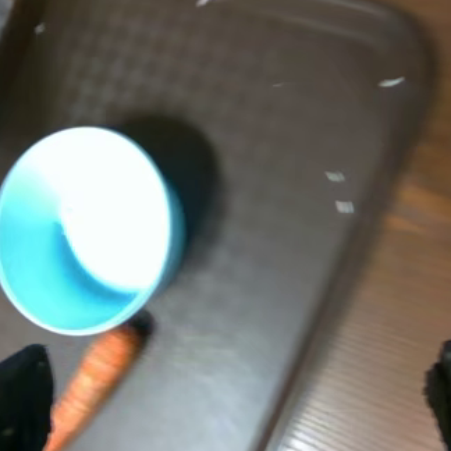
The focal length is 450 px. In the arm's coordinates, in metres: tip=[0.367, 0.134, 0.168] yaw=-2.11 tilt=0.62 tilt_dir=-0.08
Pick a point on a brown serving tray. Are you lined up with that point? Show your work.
Brown serving tray: at (259, 57)
Where the gripper would land if it went straight down: (326, 313)
Offset right in the image ≈ -0.039 m
Offset up in the image ≈ 0.156 m
Image right, in the arm's axes = (cos(yaw), sin(yaw)) = (cos(-2.11), sin(-2.11)) = (-0.513, -0.858)
Image up, in the arm's axes = (-sin(yaw), cos(yaw)) = (0.858, -0.513)
Move = offset right × image right + offset up × image up = -0.039 × (-0.513, -0.858) + 0.156 × (0.858, -0.513) = (0.154, -0.047) m
Goal = tip + move = (0.367, 0.134) + (0.154, -0.047) = (0.521, 0.087) m
Distance to move = √(0.154² + (-0.047)²) = 0.161 m
Lined up (within 0.02 m)? 0.161 ≥ 0.02, so no
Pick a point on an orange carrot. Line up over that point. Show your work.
Orange carrot: at (110, 352)
Where the gripper would land if it went straight down: (326, 313)
Offset right in the image ≈ -0.126 m
Offset up in the image ≈ -0.027 m
Image right, in the arm's axes = (cos(yaw), sin(yaw)) = (cos(-2.11), sin(-2.11)) = (-0.513, -0.858)
Image up, in the arm's axes = (-sin(yaw), cos(yaw)) = (0.858, -0.513)
Move = offset right × image right + offset up × image up = -0.126 × (-0.513, -0.858) + (-0.027) × (0.858, -0.513) = (0.041, 0.122) m
Goal = tip + move = (0.367, 0.134) + (0.041, 0.122) = (0.408, 0.256) m
Distance to move = √(0.041² + 0.122²) = 0.129 m
Lined up to begin with (within 0.02 m)? 0.129 ≥ 0.02, so no
